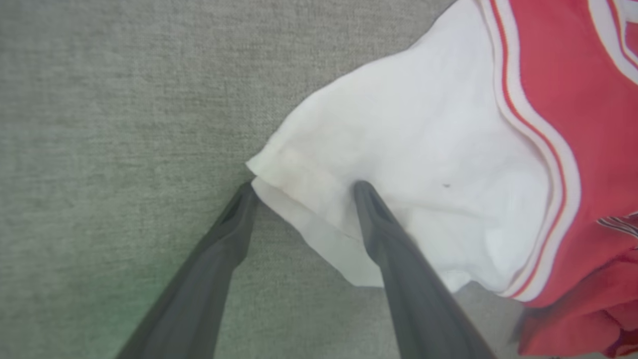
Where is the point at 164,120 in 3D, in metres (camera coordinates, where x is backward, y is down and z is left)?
(-0.081, -0.020, 0.053)

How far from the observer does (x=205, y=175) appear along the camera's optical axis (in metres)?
0.09

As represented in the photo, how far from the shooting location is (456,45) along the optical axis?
0.10 metres

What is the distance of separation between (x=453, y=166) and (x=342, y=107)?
59 millimetres

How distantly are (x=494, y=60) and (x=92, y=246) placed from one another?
0.18 metres

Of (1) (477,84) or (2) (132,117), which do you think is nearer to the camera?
(2) (132,117)

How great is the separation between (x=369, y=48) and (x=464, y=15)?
50 mm

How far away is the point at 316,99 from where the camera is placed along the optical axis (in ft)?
0.31

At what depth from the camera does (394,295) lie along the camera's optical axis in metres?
0.07

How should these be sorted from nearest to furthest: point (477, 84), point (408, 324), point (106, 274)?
point (408, 324)
point (106, 274)
point (477, 84)

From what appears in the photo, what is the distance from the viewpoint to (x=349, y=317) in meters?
0.12

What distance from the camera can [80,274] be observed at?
0.272ft

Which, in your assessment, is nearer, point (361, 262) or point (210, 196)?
point (210, 196)

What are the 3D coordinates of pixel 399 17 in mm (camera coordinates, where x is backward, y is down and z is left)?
(-98, -67, -33)

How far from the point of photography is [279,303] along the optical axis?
10.7 centimetres

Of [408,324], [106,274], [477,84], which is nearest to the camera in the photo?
[408,324]

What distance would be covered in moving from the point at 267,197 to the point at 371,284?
0.204ft

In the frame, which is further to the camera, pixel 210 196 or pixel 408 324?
pixel 210 196

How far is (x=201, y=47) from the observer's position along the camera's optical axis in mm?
81

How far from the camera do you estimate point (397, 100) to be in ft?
0.34

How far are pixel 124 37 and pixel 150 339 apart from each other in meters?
0.09

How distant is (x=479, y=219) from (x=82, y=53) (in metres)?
0.17

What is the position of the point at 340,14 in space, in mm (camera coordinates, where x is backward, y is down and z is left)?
(-92, -64, -8)
